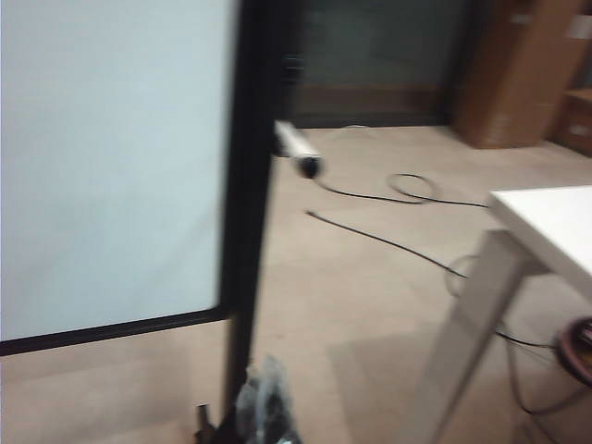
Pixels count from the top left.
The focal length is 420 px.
Prompt: what is distance of the spot at (x=191, y=313) to the camera
Response: The spot at (x=191, y=313) sits about 1.2 ft away.

Prompt: From the camera, how far is the spot at (x=392, y=283)?
Response: Somewhere near 4.8 ft.

Prompt: Compared with the spot at (x=108, y=356), is the spot at (x=547, y=174) farther from the camera?
Response: yes

